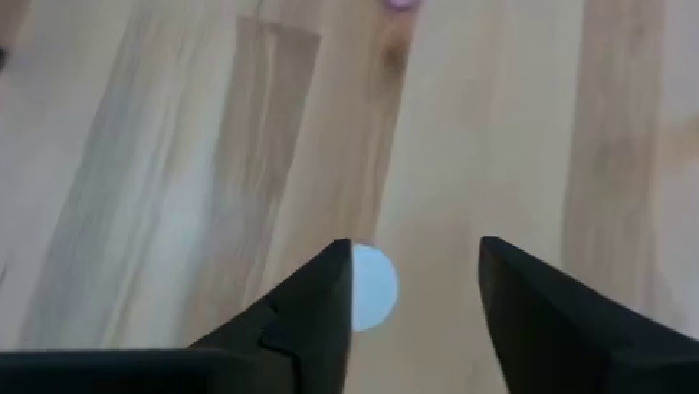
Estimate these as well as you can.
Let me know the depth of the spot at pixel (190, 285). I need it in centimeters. 20.4 centimeters
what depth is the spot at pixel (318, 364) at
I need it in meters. 0.072 meters
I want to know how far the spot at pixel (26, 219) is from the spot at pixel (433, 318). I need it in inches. 7.1 inches
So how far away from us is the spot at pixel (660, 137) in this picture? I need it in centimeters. 23.7 centimeters
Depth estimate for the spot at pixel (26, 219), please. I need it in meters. 0.203 meters
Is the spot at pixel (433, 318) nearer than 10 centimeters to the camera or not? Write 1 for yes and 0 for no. 0
